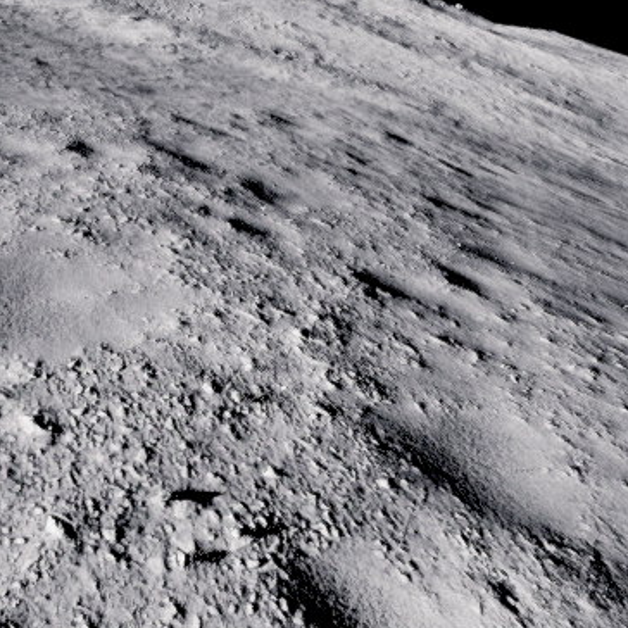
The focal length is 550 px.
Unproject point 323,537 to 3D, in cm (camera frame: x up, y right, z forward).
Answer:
(-86, 4, 203)

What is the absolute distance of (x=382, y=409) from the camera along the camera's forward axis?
292cm

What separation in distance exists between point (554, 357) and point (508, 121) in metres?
19.6

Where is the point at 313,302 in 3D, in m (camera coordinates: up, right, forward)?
(0.05, -0.03, 3.92)

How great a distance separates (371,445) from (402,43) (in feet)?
107

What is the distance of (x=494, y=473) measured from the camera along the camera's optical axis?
8.77 feet

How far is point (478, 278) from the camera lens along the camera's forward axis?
551 cm

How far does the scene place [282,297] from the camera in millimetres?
3867

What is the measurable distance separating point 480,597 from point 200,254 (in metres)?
3.05

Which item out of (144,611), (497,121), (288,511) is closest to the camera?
(144,611)

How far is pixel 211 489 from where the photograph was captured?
209 centimetres

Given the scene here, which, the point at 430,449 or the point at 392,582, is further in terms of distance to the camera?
the point at 430,449

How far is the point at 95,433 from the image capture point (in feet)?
7.18

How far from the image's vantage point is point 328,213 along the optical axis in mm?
6247

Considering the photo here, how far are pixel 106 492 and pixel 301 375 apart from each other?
1.34 meters

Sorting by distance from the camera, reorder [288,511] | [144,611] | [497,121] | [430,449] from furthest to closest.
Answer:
[497,121], [430,449], [288,511], [144,611]

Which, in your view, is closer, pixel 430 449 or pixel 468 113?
pixel 430 449

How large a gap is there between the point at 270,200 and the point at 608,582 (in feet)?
15.6

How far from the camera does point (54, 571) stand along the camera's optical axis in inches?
62.1

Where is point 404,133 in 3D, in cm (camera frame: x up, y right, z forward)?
(411, 203, 1447)

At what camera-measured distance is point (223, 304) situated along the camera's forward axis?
139 inches

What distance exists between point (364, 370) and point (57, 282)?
191 cm

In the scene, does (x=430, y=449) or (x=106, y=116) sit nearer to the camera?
(x=430, y=449)
